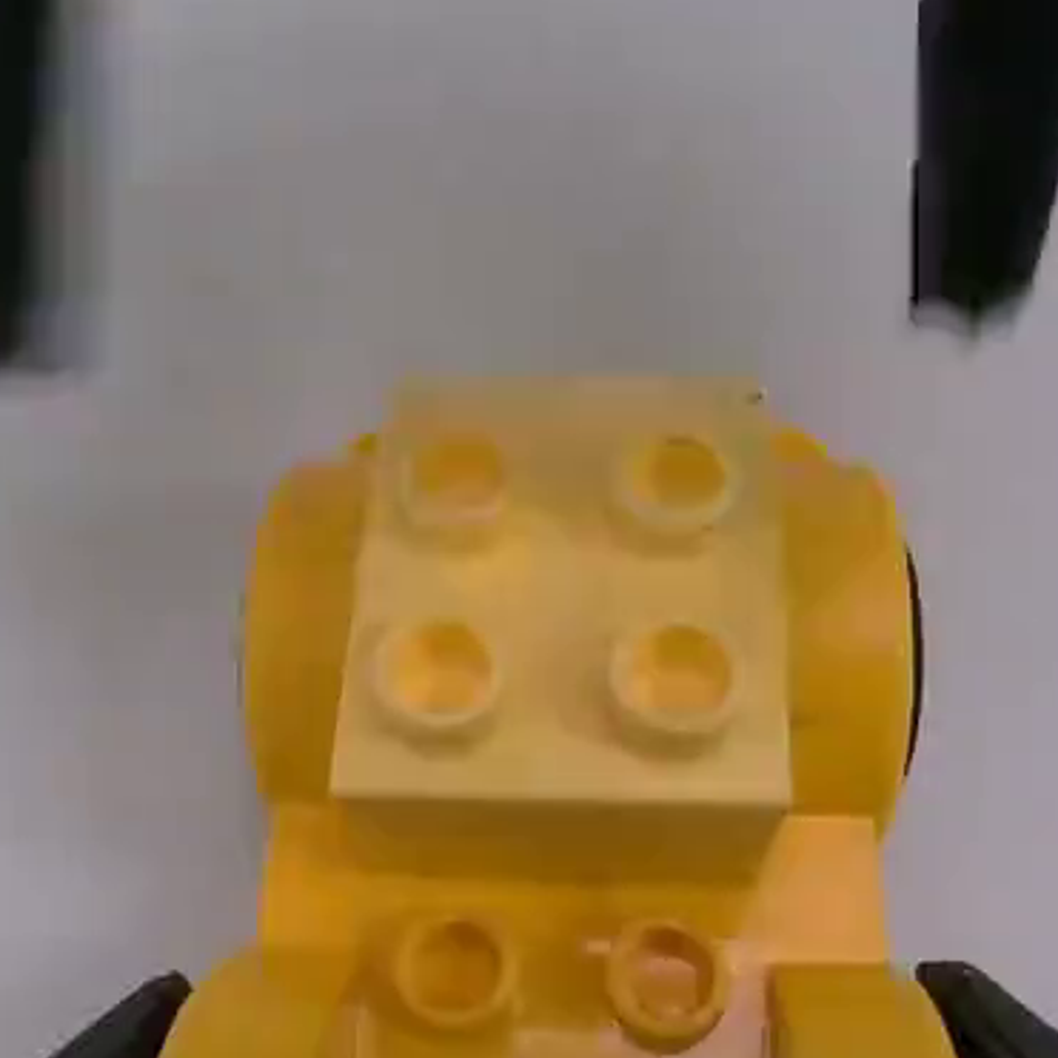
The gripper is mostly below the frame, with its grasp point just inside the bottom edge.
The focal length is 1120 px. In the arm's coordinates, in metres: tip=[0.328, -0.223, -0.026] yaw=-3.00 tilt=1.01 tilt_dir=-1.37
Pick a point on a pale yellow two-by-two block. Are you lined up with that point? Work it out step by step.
Pale yellow two-by-two block: at (560, 588)
Spot straight below the gripper: (560, 1030)
Gap right in the image ≈ 0.003 m
Gap up in the image ≈ 0.025 m
Image right, in the arm's axes = (cos(yaw), sin(yaw)) = (cos(-3.00), sin(-3.00)) = (-0.990, -0.141)
Image up, in the arm's axes = (-sin(yaw), cos(yaw)) = (0.141, -0.990)
Move = gap right * image right + gap up * image up = 0.003 * (-0.990, -0.141) + 0.025 * (0.141, -0.990) = (0.001, -0.025) m
Goal = tip + move = (0.328, -0.223) + (0.001, -0.025) = (0.329, -0.248) m
Distance to move = sqrt(0.001^2 + (-0.025)^2) = 0.025 m
Lined up (within 0.02 m)? 0.025 >= 0.02, so no
